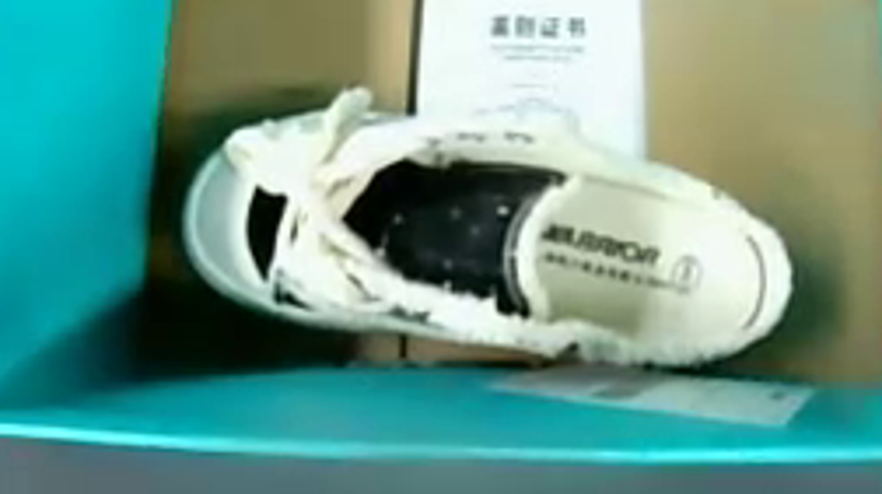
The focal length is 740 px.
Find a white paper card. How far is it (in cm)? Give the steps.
Position in the image: (530, 54)
Endpoints: (418, 68), (642, 68)
Apparent size = 642 - 418 = 224 px
Actual size: about 11.0 cm
Distance from the camera = focal length * actual size / apparent size = 740 * 11.0 / 224 = 36.3 cm
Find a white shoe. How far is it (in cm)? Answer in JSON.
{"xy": [344, 215], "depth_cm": 27.3}
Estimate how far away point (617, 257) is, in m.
0.31
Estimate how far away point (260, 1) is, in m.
0.34
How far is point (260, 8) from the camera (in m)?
0.34
